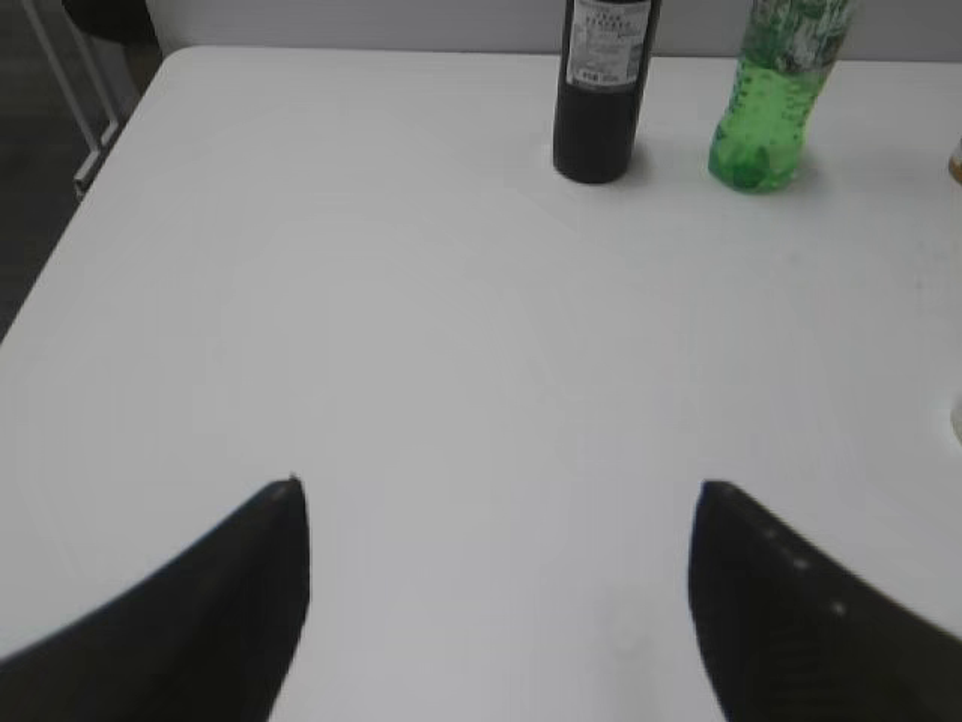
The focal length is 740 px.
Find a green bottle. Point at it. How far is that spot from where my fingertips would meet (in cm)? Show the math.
Where the fingertips would meet: pixel (498, 553), depth ≈ 12.0 cm
Green bottle: pixel (792, 36), depth ≈ 45.0 cm
Ahead = object depth - fingertip depth = 45.0 - 12.0 = 33.0 cm
Right of the fingertips ≈ 18.5 cm
Down from the fingertips ≈ -21.5 cm
Total distance = √(ahead² + right² + down²) = √(33.0² + 18.5² + (-21.5)²) = 43.5 cm
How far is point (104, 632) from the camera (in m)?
0.07
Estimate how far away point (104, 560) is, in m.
0.35
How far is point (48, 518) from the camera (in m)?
0.36
